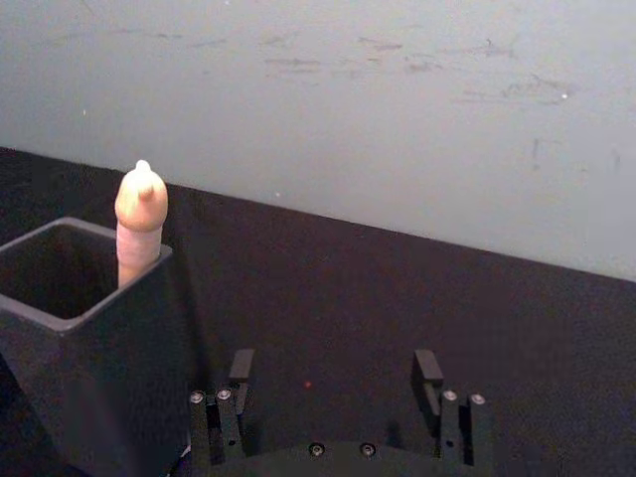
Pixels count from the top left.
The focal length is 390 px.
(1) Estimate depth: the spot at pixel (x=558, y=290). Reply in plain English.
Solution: The estimated depth of the spot at pixel (x=558, y=290) from the camera is 337 millimeters.
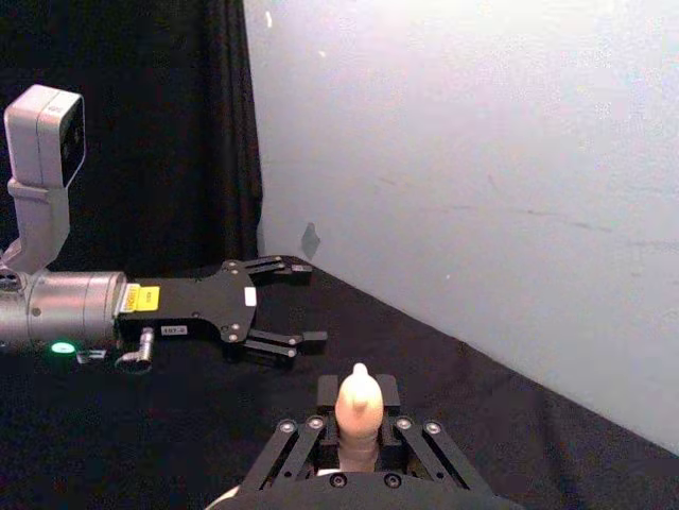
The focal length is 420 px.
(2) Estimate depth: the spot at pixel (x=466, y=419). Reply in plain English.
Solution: The estimated depth of the spot at pixel (x=466, y=419) from the camera is 386 millimeters.
